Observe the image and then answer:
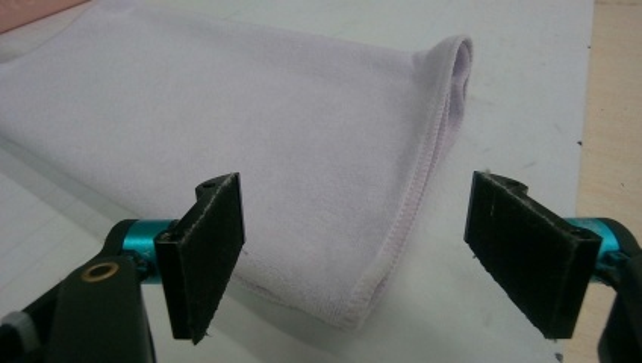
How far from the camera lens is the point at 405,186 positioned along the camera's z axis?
0.540ft

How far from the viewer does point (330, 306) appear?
0.126 metres

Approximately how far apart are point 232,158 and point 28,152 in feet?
0.485

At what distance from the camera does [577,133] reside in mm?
192

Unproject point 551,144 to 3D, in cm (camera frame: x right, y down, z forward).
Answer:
(13.3, -2.1, 18.8)

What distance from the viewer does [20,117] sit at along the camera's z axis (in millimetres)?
232

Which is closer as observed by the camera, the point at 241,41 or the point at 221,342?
the point at 221,342

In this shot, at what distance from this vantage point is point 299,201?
16.4 cm

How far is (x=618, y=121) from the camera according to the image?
0.223 m

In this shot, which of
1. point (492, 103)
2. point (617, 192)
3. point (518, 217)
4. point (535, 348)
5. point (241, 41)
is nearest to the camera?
point (518, 217)

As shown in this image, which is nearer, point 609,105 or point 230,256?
point 230,256

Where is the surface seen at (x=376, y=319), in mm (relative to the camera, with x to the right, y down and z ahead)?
(22, 55, 129)

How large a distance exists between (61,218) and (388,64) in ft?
0.713

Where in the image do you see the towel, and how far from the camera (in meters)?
(265, 152), 0.191 meters

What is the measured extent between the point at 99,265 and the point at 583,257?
95 mm

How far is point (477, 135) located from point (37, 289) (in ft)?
0.785

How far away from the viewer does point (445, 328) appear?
4.89 inches

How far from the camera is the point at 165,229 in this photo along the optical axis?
0.249ft
